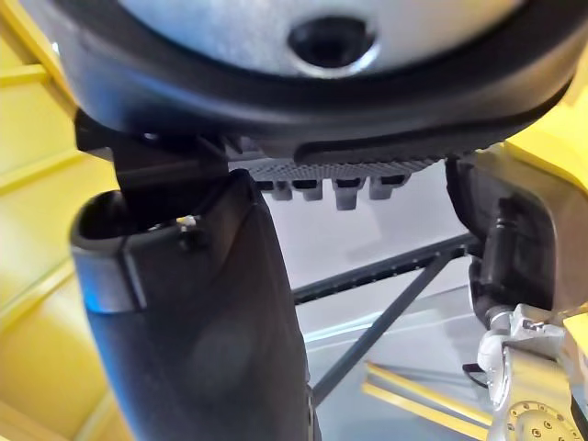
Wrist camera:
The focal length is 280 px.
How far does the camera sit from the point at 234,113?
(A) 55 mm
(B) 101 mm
(A)
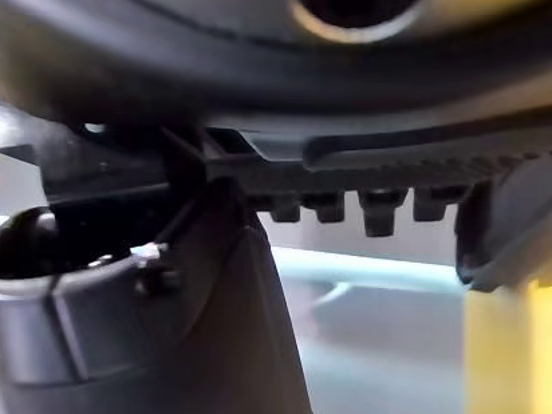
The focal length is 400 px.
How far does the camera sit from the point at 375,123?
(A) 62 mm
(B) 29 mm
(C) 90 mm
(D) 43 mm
(A)
